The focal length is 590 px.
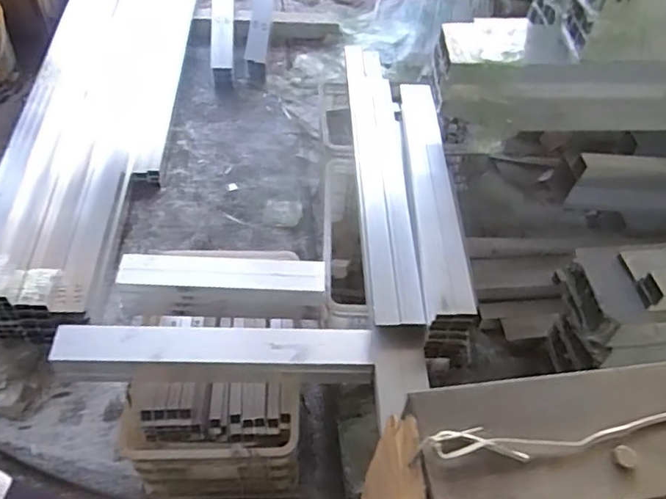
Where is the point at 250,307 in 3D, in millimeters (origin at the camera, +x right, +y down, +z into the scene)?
(-179, 126, 1276)

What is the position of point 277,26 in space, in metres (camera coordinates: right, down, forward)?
(-0.224, -0.897, 2.367)

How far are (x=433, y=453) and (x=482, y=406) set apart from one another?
7.8 cm

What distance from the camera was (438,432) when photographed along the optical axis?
0.624 m

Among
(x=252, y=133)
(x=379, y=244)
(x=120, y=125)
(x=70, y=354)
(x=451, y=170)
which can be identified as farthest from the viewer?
(x=120, y=125)

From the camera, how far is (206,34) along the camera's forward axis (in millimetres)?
2312

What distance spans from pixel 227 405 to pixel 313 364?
222mm

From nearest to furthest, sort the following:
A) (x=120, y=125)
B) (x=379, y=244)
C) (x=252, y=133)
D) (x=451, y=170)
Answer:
(x=379, y=244)
(x=451, y=170)
(x=252, y=133)
(x=120, y=125)

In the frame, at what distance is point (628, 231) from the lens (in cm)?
160.4

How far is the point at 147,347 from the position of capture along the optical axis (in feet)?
3.750

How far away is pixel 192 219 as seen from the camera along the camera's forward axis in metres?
1.791

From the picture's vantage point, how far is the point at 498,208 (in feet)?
6.012

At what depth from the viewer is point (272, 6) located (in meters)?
2.493

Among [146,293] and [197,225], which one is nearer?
[146,293]

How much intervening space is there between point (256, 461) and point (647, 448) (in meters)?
0.758

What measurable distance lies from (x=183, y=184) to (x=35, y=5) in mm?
843

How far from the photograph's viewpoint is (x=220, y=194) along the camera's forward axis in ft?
6.126

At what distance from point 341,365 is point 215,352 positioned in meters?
0.246

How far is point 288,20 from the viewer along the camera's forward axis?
2.382 metres

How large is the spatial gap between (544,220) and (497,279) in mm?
403

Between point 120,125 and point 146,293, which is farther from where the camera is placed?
point 120,125

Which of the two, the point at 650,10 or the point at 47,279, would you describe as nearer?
the point at 650,10

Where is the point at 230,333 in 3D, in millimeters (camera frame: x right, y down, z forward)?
(-202, 167, 1173)
